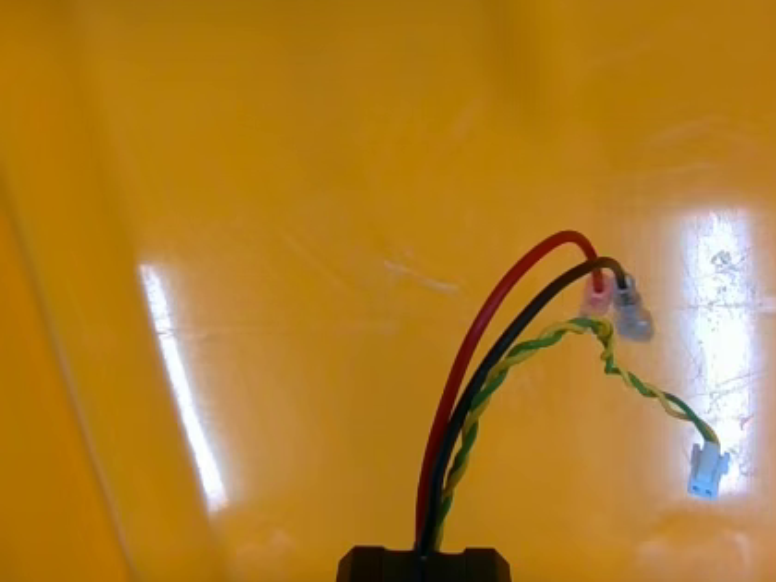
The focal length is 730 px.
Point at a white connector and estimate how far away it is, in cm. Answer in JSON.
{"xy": [706, 468], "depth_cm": 23.6}
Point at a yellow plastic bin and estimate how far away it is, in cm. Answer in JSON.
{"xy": [285, 28], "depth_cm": 20.7}
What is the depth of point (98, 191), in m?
0.23
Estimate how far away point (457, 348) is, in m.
0.24
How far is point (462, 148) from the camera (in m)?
0.21
